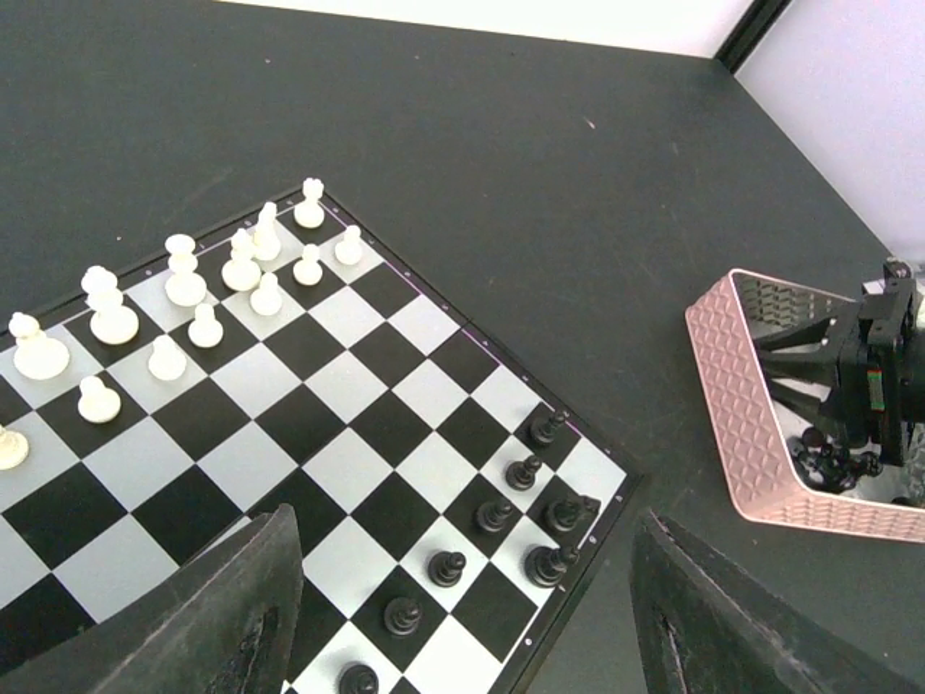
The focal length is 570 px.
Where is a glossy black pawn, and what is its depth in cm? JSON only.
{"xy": [547, 564], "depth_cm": 26.5}
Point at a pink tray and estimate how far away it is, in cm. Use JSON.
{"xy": [769, 492], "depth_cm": 32.9}
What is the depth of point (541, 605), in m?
0.27
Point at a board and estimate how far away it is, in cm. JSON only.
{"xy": [364, 408], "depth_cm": 29.1}
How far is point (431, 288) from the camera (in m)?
0.35
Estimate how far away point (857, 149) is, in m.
0.67
